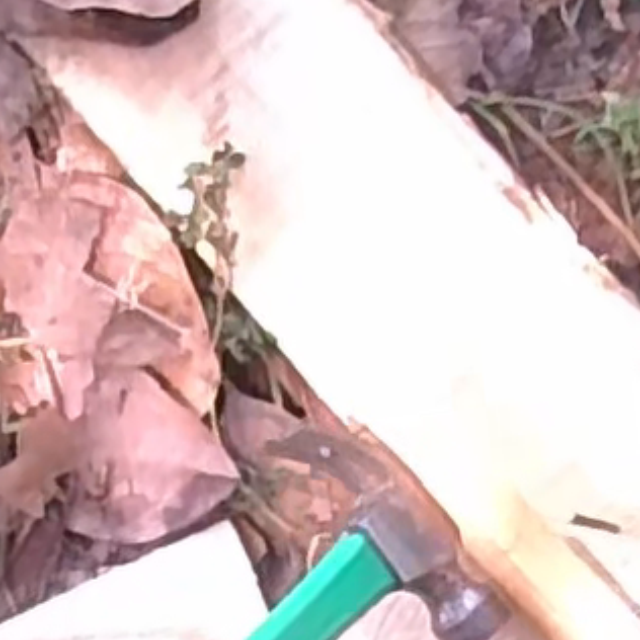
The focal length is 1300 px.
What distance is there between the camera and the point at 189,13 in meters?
0.55

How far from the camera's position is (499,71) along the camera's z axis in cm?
54.8

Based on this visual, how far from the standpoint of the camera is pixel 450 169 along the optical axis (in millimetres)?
531

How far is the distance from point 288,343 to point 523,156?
123 millimetres

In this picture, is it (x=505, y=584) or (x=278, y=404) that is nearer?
(x=505, y=584)

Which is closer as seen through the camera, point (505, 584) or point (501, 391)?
point (505, 584)

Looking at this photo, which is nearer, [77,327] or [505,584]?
[505,584]

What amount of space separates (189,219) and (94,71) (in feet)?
0.25

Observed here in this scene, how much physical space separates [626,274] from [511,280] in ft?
0.16

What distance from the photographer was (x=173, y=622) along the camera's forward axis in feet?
1.69

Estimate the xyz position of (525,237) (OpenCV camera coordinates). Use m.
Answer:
(0.082, -0.032, 0.522)

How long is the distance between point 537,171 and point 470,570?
18.8 centimetres

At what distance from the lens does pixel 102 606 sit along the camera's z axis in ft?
1.73

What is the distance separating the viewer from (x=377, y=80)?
21.18 inches

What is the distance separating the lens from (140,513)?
52.8cm

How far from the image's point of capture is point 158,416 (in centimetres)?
52.5

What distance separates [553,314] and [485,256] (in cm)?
3.7

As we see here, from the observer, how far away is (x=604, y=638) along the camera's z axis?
415mm

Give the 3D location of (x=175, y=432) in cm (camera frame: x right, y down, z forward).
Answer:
(-5.8, 4.6, 52.2)

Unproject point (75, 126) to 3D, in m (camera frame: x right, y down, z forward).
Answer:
(-0.104, -0.081, 0.567)

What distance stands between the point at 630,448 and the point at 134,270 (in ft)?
0.69
